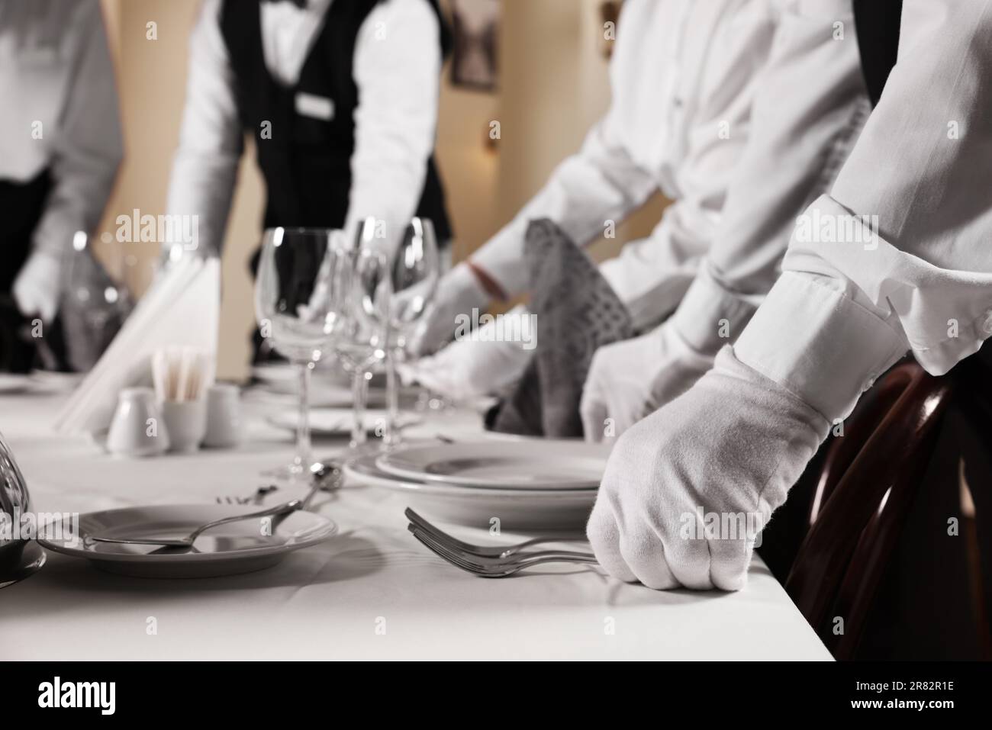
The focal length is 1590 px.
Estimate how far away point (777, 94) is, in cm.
150.1
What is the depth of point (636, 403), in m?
1.42
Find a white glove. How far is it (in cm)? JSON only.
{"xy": [703, 479], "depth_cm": 86.4}
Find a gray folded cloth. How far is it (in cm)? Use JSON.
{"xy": [559, 336], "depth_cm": 144.3}
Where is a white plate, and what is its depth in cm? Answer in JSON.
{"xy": [181, 522], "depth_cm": 96.6}
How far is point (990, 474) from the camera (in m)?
1.19
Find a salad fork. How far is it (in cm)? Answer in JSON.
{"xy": [499, 562], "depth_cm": 90.5}
